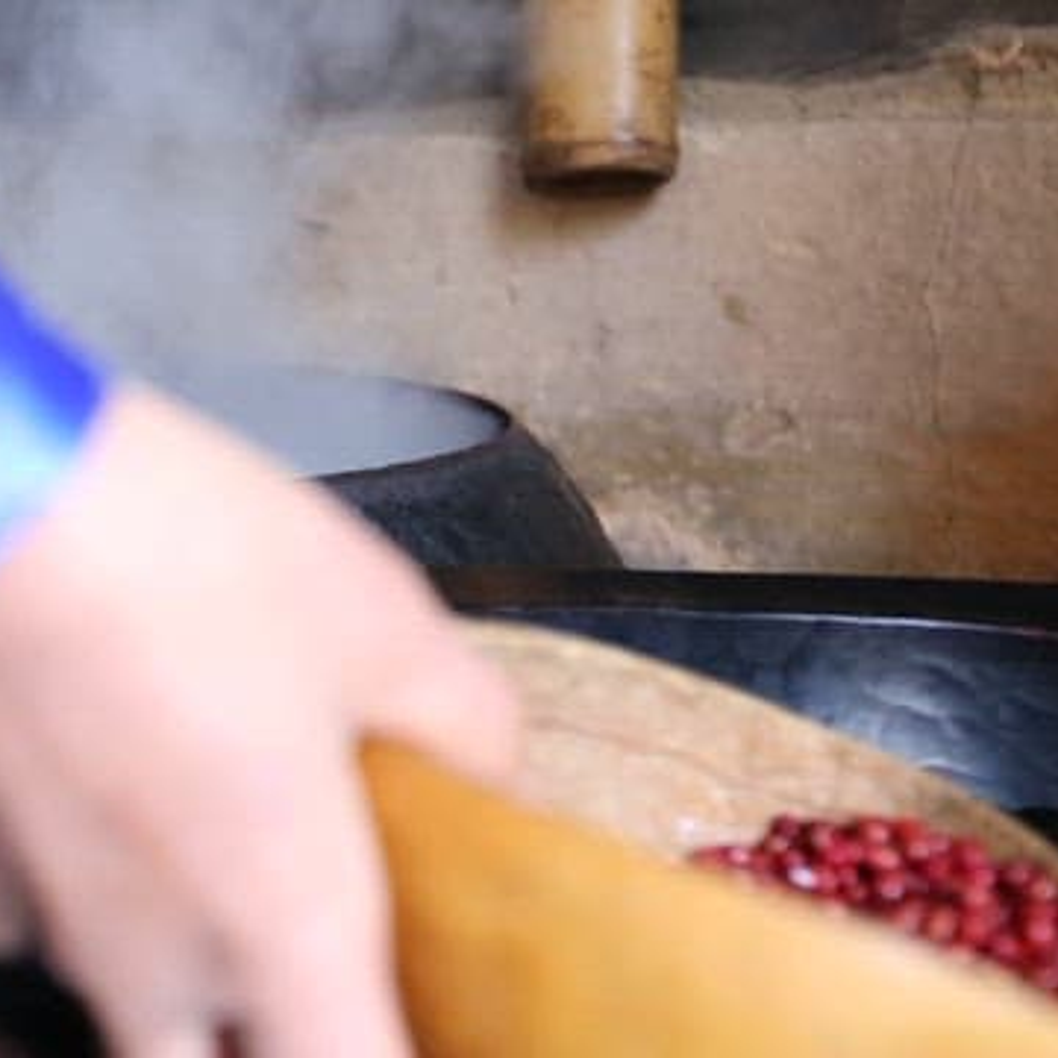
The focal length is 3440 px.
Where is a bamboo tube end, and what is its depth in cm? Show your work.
Position in the image: (601, 166)
Edge pixels: (524, 168), (677, 160)
Apparent size = sqrt((677 - 524)^2 + (168 - 160)^2) = 153 px
Physical size ≈ 8.4 cm
Distance from the camera = focal length * physical size / apparent size = 3440 * 8.4 / 153 = 188.9 cm
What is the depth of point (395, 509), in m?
1.484
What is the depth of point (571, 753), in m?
1.108
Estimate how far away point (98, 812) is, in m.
0.881
